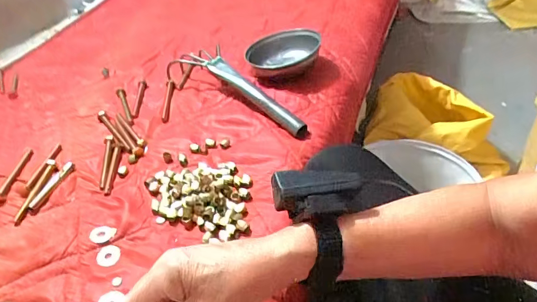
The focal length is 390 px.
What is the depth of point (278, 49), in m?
0.691
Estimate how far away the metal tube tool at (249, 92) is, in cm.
62.0
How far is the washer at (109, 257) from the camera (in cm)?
45.0
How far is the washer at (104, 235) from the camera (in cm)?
46.3
